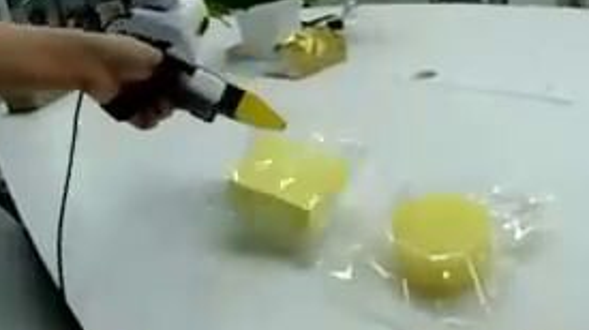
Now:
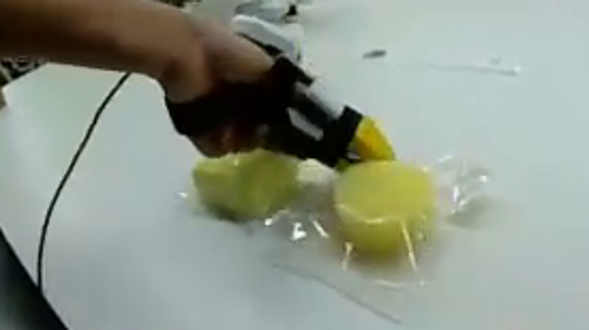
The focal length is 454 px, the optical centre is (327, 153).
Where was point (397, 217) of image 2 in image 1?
[459, 255]
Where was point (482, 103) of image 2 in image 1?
[539, 133]
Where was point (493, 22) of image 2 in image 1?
[545, 46]
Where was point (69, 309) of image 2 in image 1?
[99, 327]
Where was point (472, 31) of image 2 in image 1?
[524, 54]
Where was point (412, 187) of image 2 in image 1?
[475, 223]
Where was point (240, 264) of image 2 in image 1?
[287, 293]
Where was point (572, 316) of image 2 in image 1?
out of view
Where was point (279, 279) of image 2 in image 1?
[328, 313]
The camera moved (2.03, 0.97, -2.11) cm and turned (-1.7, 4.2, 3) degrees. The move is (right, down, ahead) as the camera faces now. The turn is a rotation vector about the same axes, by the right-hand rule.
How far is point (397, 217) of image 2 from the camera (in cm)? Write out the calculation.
Same point in image 1: (459, 255)
Lens distortion: too large to triangulate
Depth ~ 31.6 cm
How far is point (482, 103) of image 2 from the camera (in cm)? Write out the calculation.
Same point in image 1: (539, 133)
Lens distortion: too large to triangulate
Depth ~ 50.9 cm
